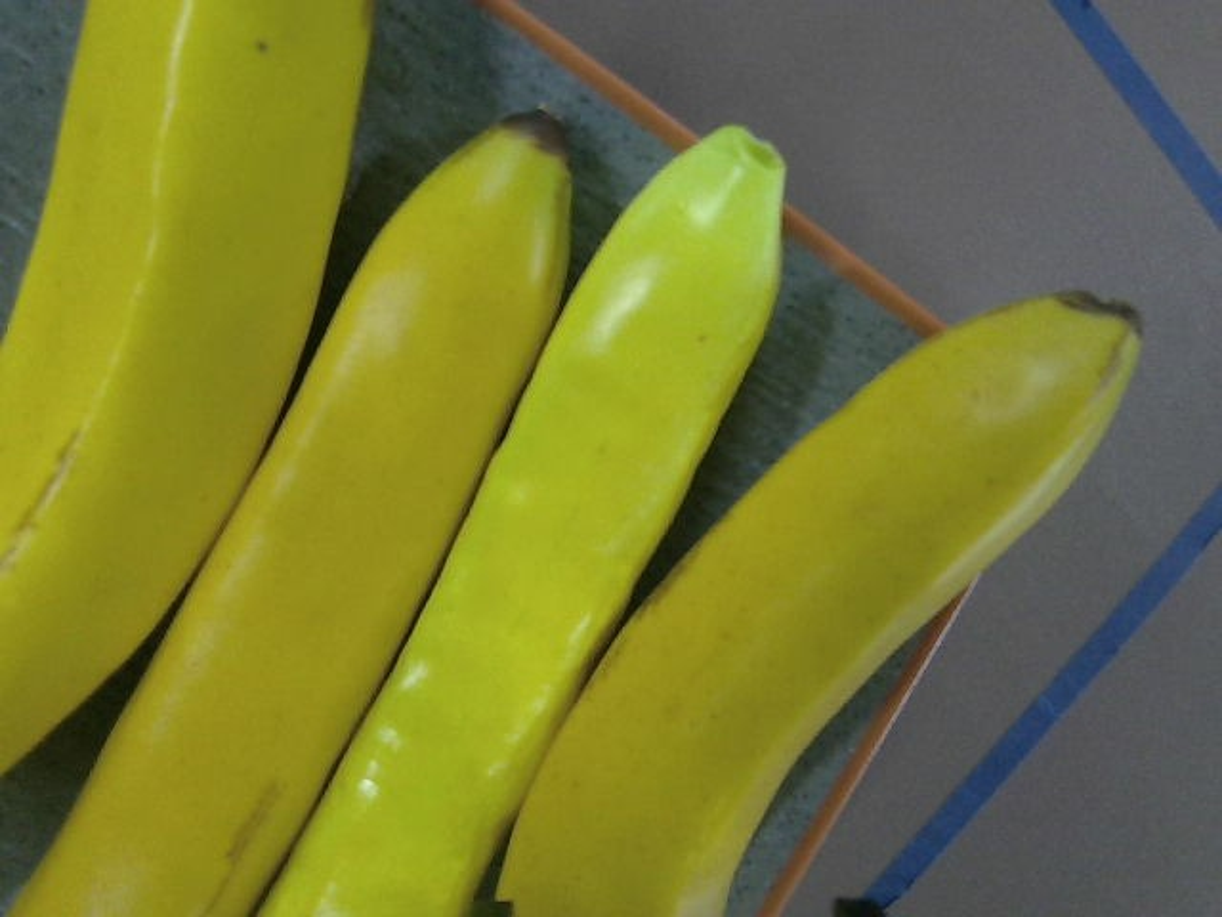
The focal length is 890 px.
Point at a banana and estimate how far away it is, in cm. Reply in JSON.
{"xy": [905, 491], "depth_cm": 13.6}
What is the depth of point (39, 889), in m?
0.147
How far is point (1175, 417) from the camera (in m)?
0.255
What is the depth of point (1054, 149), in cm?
24.0
